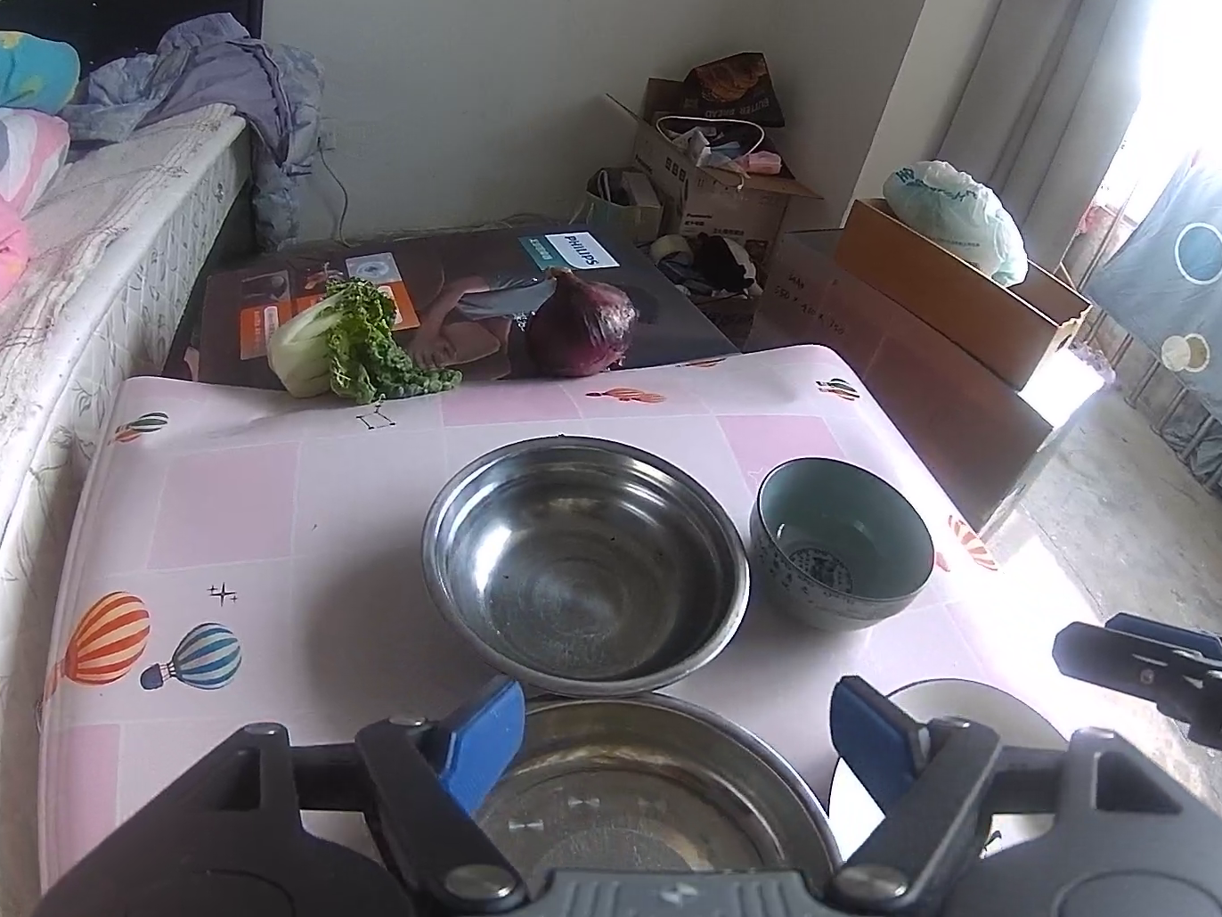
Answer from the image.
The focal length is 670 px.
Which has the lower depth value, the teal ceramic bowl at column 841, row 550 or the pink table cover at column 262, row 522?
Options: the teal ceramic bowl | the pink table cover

the pink table cover

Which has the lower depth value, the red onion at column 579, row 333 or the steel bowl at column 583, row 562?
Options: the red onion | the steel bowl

the steel bowl

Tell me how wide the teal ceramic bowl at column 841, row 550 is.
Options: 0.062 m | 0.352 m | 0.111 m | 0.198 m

0.111 m

